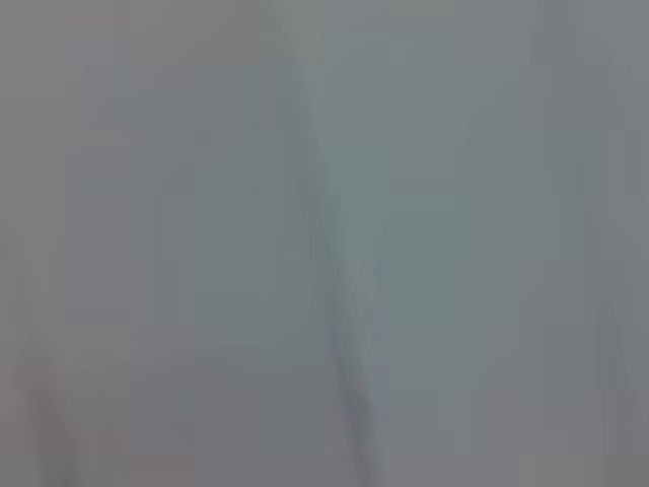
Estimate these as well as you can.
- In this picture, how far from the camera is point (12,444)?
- Along the camera's viewing axis, point (12,444) is 65.7 centimetres out.
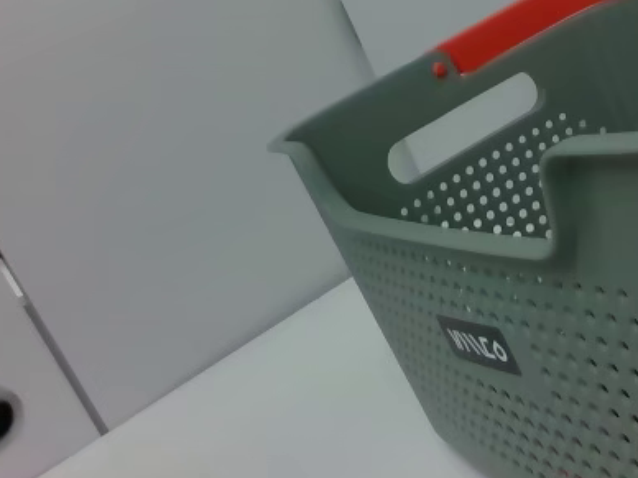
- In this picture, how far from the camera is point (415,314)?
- Along the camera's viewing axis, point (415,314) is 47.1 centimetres out.
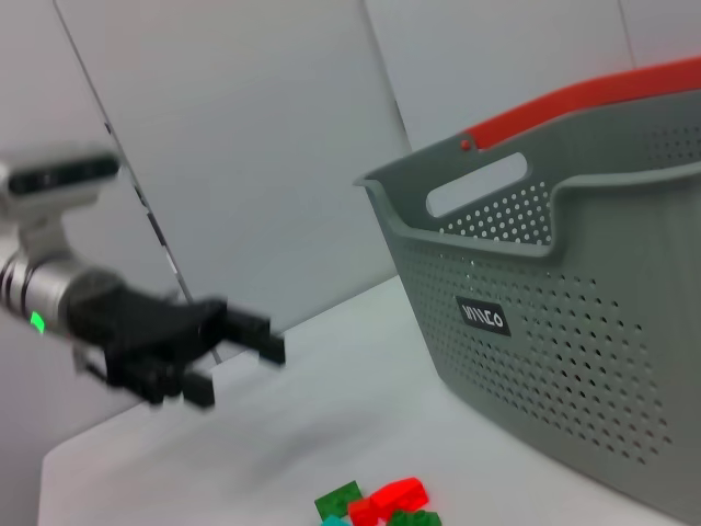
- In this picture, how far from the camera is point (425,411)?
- Along the camera's viewing axis, point (425,411) is 57.4 centimetres out.
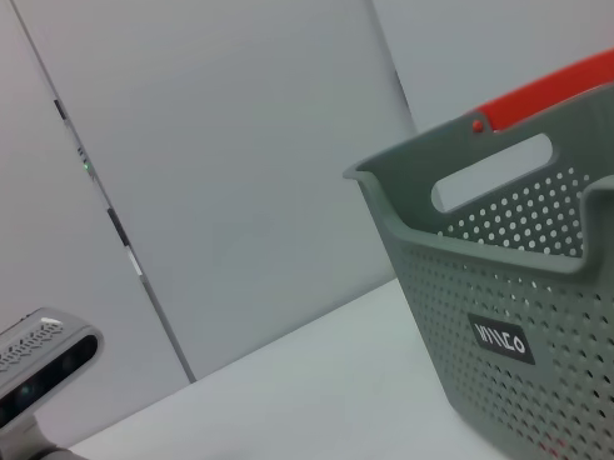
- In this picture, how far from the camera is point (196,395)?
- Along the camera's viewing axis, point (196,395) is 83.7 centimetres out.
